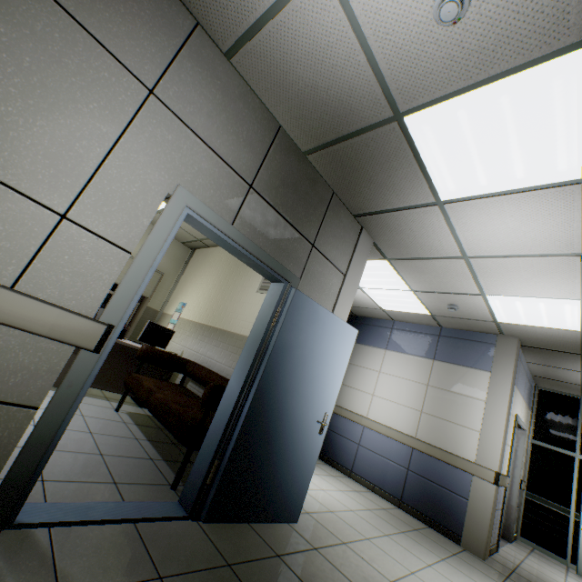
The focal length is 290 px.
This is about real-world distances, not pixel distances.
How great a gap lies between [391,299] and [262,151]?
3.87m

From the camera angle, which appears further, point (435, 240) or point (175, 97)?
point (435, 240)

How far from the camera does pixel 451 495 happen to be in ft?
14.9

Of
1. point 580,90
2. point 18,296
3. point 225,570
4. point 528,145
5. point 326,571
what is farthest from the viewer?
point 326,571

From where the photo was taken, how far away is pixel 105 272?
5.88 ft

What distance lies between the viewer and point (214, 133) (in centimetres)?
224

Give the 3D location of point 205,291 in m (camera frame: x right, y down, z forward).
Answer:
(-1.68, 0.01, 5.75)

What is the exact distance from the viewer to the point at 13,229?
1.50 m

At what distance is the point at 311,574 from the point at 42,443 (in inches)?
82.2

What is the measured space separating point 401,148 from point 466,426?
464cm

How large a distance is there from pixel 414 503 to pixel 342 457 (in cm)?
147

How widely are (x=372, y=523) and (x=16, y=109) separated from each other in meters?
5.12

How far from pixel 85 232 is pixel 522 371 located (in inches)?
280

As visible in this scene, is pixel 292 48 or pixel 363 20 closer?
pixel 363 20

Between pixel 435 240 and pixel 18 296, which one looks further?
pixel 435 240

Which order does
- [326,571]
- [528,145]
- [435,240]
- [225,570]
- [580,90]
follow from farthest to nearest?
[435,240]
[326,571]
[528,145]
[225,570]
[580,90]

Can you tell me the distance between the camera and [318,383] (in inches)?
118

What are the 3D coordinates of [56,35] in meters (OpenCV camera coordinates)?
(-1.27, -1.39, 1.58)

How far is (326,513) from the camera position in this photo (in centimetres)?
345

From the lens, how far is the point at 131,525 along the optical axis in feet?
6.38

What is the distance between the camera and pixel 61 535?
1643mm

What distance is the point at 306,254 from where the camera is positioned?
3012 millimetres

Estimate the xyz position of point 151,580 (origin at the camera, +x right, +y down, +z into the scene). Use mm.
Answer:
(-760, 1577, 1584)
